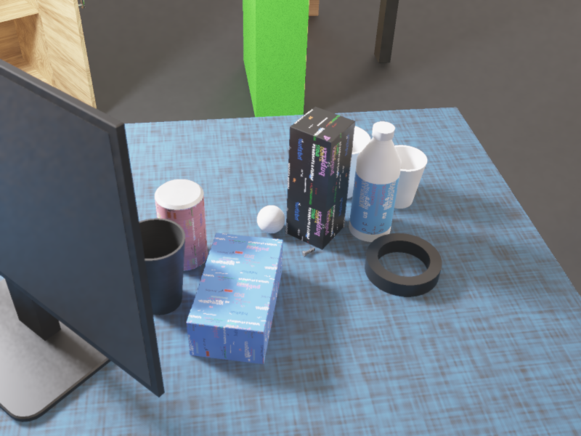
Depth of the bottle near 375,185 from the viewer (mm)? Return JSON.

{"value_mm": 955}

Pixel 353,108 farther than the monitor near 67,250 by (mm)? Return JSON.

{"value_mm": 1907}

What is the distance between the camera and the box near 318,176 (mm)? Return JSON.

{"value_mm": 927}

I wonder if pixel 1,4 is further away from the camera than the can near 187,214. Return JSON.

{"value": true}

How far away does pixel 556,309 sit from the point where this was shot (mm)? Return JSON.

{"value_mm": 927}

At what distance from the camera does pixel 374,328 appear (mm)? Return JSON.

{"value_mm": 890}

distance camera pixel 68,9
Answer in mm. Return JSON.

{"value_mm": 2178}

